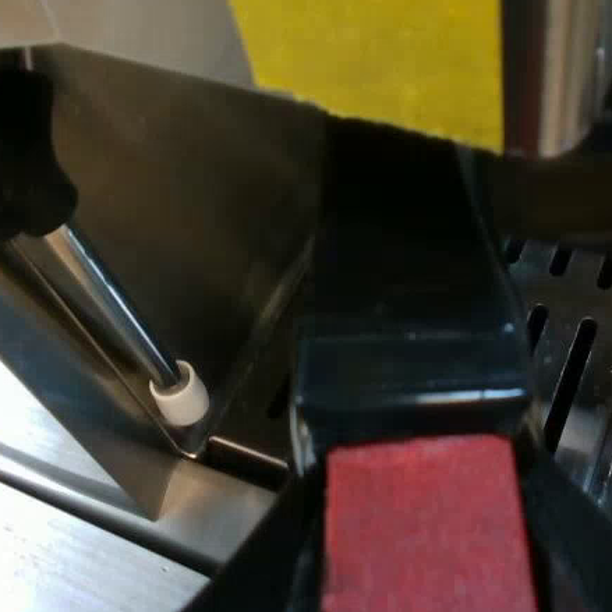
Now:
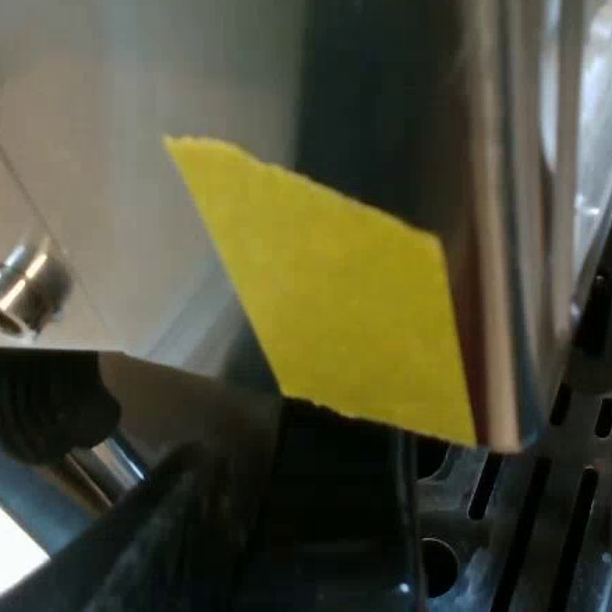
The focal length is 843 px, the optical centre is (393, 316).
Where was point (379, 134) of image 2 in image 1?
out of view
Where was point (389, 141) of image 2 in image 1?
out of view
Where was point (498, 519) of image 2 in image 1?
hidden
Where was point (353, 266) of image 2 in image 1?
out of view
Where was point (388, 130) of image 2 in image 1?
out of view
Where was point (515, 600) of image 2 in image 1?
hidden
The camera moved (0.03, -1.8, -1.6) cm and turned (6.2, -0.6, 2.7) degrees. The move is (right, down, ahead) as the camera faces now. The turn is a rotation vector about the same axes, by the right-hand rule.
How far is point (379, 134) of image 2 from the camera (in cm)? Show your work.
Same point in image 1: out of view, so can't triangulate
Depth ≈ 6.3 cm
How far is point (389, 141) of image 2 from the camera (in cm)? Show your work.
Same point in image 1: out of view, so can't triangulate
Depth ≈ 6.3 cm
